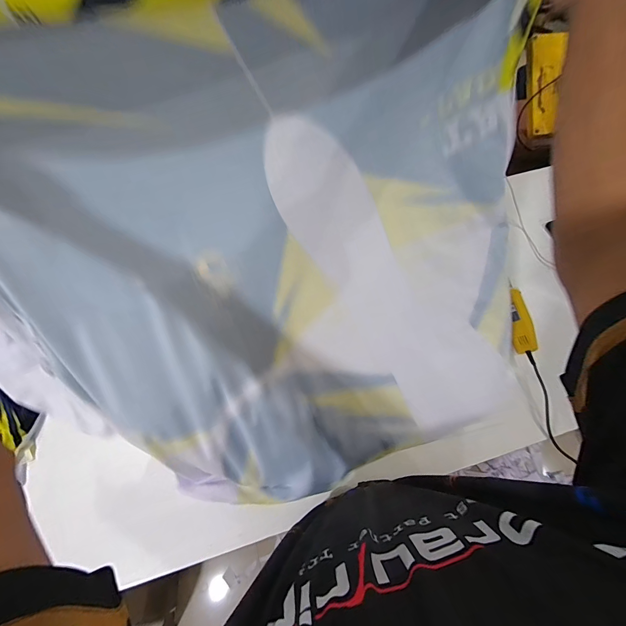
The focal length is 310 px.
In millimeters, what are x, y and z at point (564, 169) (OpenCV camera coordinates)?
(244, -139, 296)

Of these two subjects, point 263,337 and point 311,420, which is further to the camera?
point 311,420

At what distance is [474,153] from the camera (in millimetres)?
447

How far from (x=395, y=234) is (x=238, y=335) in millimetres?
304

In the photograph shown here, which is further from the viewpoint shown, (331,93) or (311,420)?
(311,420)

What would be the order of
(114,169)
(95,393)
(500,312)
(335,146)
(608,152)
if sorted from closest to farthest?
(608,152), (114,169), (335,146), (95,393), (500,312)

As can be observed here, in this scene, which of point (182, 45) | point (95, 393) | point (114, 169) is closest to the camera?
point (182, 45)

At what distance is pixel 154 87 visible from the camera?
32.9cm

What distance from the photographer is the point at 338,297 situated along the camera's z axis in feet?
1.737

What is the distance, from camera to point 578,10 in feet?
0.900

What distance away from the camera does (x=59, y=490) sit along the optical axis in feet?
2.060

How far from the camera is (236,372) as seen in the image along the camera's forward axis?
1.646 ft

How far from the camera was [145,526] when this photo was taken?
2.129 feet

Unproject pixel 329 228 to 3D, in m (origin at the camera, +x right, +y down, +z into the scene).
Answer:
(0.027, -0.134, 0.483)

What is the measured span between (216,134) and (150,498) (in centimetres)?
73.7

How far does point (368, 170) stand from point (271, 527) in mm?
767

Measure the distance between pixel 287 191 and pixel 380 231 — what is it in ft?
0.533

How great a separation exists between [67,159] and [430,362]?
60.4 centimetres

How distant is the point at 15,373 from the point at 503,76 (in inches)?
34.86

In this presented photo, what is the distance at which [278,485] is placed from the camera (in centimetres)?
61.3

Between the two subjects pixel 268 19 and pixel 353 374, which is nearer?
pixel 268 19

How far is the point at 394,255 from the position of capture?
1.675 feet

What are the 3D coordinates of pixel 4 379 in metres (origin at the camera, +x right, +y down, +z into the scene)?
(-0.554, 0.120, 0.548)
